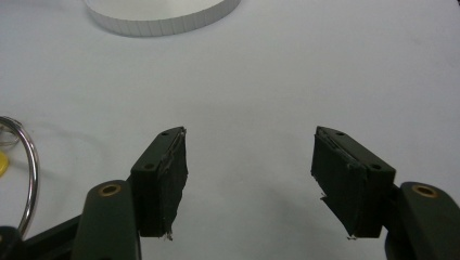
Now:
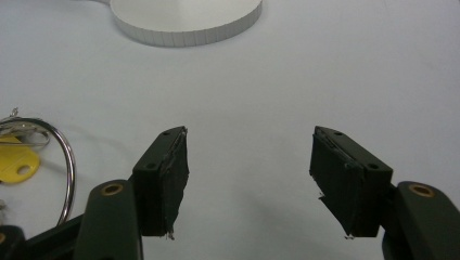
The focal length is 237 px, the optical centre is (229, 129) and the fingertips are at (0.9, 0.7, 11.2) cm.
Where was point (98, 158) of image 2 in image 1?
[71, 155]
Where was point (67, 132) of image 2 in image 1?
[38, 130]
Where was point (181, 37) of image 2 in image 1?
[158, 25]
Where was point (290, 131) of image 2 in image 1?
[279, 124]
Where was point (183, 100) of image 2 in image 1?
[164, 92]
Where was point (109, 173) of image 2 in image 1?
[82, 170]
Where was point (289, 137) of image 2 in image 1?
[278, 129]
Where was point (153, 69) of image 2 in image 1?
[130, 61]
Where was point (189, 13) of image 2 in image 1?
[165, 0]
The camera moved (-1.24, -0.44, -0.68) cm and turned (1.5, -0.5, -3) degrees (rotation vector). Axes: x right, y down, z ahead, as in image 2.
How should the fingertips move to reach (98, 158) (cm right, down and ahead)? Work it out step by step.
In image 1: (71, 155)
Lens distortion: small
With the camera's turn undone = (71, 155) rotated by (-1.5, 0.5, 3) degrees = (72, 153)
Shift in x = 72 − 98 = -26 px
Pixels from centre = 72 − 229 = -157 px
Depth = (focal length × move right − pixels from centre × move ahead) ÷ shift = (237 × (-1.24) − (-157) × (-0.68)) ÷ (-26) = (-293.88 − 106.76) ÷ (-26) = -400.64 ÷ (-26) = 15.4 cm
Right of the camera = (x − centre x) × depth ÷ focal length = (98 − 229) × 15.4 ÷ 237 = -8.5 cm
Down from the camera = (y − centre y) × depth ÷ focal length = (158 − 129) × 15.4 ÷ 237 = 1.9 cm
From the fingertips = (right, down, depth) − fingertips = (-8.5, 1.9, 15.4) − (0.9, 0.7, 11.2) = (-9.4, 1.2, 4.2) cm
Between the fingers? no
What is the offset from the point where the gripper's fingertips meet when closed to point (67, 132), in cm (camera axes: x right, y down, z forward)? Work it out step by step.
In image 1: (38, 130)
Lens distortion: small
With the camera's turn undone = (38, 130) rotated by (-1.5, 0.5, 3) degrees = (41, 126)
Shift in x = 41 − 67 = -26 px
Pixels from centre = 41 − 229 = -188 px
Depth = (focal length × move right − pixels from centre × move ahead) ÷ shift = (237 × (-1.24) − (-188) × (-0.68)) ÷ (-26) = (-293.88 − 127.84) ÷ (-26) = -421.72 ÷ (-26) = 16.2 cm
Right of the camera = (x − centre x) × depth ÷ focal length = (67 − 229) × 16.2 ÷ 237 = -11.1 cm
Down from the camera = (y − centre y) × depth ÷ focal length = (132 − 129) × 16.2 ÷ 237 = 0.2 cm
From the fingertips = (right, down, depth) − fingertips = (-11.1, 0.2, 16.2) − (0.9, 0.7, 11.2) = (-12.0, -0.5, 5.0) cm
Between the fingers? no
